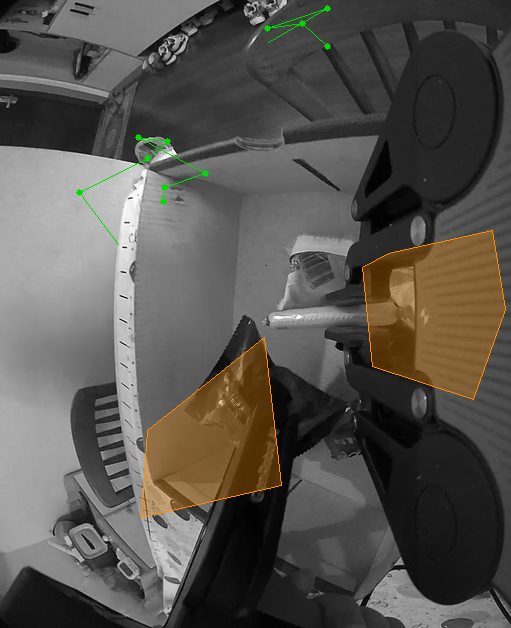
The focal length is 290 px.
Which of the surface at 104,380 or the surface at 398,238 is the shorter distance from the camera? The surface at 398,238.
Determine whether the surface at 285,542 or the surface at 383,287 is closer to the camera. The surface at 383,287.
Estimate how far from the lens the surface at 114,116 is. 70.7 inches.
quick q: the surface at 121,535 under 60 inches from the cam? Yes.
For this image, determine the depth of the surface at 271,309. 10.0 inches.
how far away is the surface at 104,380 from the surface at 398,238 48.2 inches.
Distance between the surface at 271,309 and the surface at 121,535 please 38.3 inches.
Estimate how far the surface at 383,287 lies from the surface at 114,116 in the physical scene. 106.3 inches.
